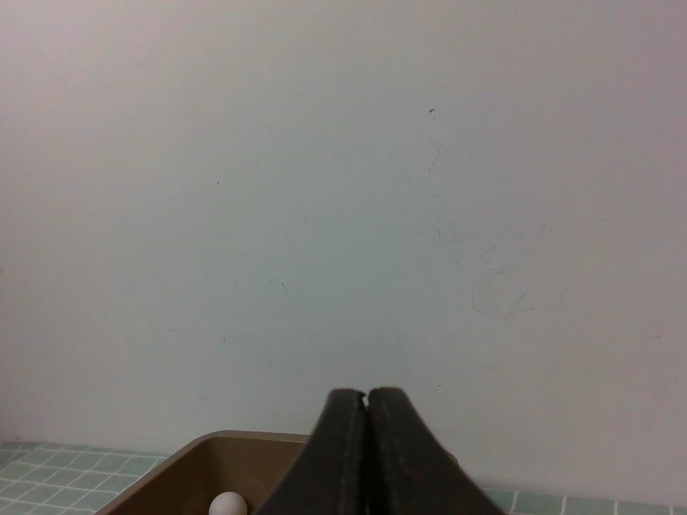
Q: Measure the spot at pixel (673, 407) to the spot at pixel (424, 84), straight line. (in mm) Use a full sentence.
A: A string stretched from the spot at pixel (673, 407) to the spot at pixel (424, 84) would measure 378 mm.
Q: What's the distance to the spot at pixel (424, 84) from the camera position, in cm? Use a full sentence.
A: The estimated depth of the spot at pixel (424, 84) from the camera is 60.6 cm.
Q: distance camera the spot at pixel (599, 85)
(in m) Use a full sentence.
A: In this image, the depth of the spot at pixel (599, 85) is roughly 0.554 m.
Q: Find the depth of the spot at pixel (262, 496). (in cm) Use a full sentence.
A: From where the picture was taken, the spot at pixel (262, 496) is about 70.1 cm away.
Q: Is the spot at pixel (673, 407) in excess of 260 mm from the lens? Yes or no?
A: Yes.
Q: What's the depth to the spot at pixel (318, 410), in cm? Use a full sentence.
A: Along the camera's viewing axis, the spot at pixel (318, 410) is 75.1 cm out.
